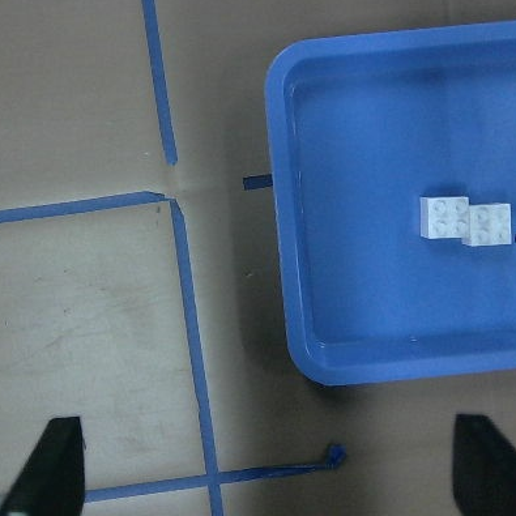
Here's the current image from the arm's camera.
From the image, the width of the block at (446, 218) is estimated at thirty-six millimetres.
